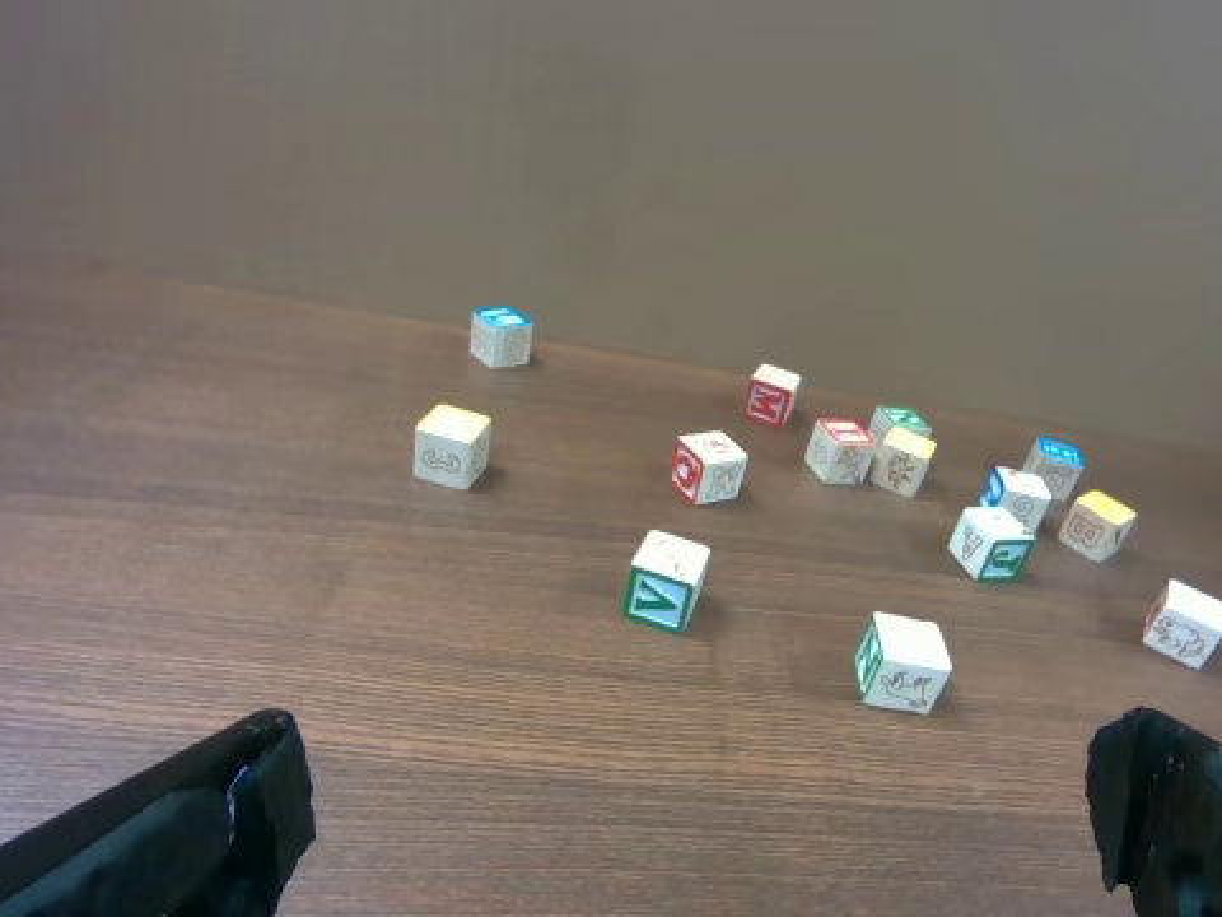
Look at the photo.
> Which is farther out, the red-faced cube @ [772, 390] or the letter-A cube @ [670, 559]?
the red-faced cube
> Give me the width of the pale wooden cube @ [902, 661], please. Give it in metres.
around 0.040 m
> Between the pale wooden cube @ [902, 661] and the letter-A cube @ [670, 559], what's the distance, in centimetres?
around 10.8 cm
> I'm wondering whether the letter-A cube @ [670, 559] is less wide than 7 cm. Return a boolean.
true
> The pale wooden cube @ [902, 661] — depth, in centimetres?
around 34.3 cm
